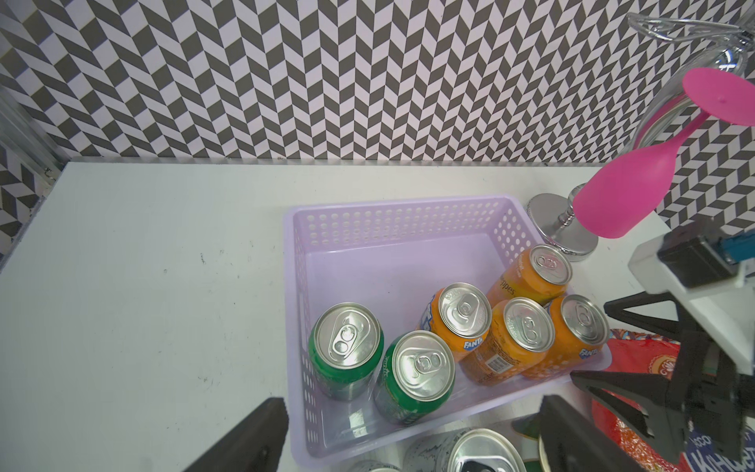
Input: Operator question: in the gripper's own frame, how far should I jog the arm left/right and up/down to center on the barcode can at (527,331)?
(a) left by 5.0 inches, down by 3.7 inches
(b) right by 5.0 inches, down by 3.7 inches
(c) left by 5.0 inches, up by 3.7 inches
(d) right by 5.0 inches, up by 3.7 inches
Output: (b)
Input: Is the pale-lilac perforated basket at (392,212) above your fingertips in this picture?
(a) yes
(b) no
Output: (a)
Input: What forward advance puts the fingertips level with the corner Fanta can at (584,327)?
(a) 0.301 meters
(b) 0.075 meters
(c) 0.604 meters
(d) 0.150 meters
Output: (d)
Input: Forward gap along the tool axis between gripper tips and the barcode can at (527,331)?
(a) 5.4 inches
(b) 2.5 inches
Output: (a)
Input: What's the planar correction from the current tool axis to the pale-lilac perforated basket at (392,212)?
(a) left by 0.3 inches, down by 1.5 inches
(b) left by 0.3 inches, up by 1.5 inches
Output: (a)
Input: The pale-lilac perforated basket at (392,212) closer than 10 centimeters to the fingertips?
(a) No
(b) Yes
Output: (a)
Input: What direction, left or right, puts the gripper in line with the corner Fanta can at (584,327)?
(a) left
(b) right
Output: (b)
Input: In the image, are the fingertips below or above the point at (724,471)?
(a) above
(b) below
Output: (a)
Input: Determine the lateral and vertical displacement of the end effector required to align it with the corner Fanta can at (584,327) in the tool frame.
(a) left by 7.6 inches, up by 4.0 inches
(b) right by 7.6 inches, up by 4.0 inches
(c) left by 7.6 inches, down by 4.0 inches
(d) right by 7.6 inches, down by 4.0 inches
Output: (d)
